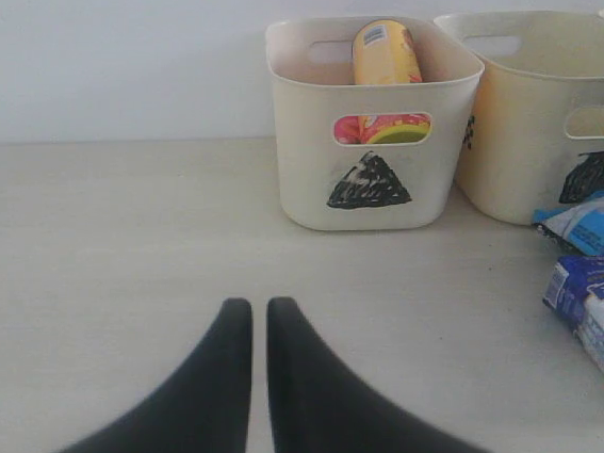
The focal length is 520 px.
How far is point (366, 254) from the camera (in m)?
0.47
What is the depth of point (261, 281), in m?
0.44
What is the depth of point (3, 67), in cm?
63.9
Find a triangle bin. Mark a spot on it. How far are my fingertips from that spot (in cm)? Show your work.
Where the fingertips would meet: at (268, 353), depth ≈ 12.0 cm
Triangle bin: at (295, 142), depth ≈ 44.6 cm
Forward = object depth - fingertip depth = 44.6 - 12.0 = 32.6 cm
Right of the fingertips ≈ 2.8 cm
Down from the fingertips ≈ -9.3 cm
Distance = sqrt(forward^2 + right^2 + down^2) = sqrt(32.6^2 + 2.8^2 + (-9.3)^2) = 34.0 cm
